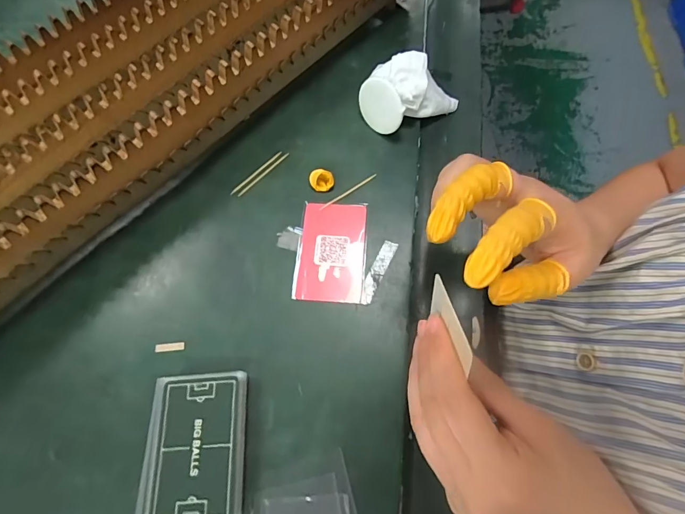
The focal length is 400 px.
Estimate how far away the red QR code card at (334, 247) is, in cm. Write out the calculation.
Endpoints: (329, 202), (329, 302)
Actual span ≈ 8.4 cm
Span in pixels = 302 − 202 = 100 px
Depth = focal length × actual span / span in pixels = 400 × 8.4 / 100 = 33.6 cm
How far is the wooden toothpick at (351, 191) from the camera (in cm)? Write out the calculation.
Endpoints: (326, 204), (376, 174)
Actual span ≈ 5.2 cm
Span in pixels = √((376 − 326)² + (204 − 174)²) = 58 px
Depth = focal length × actual span / span in pixels = 400 × 5.2 / 58 = 35.9 cm
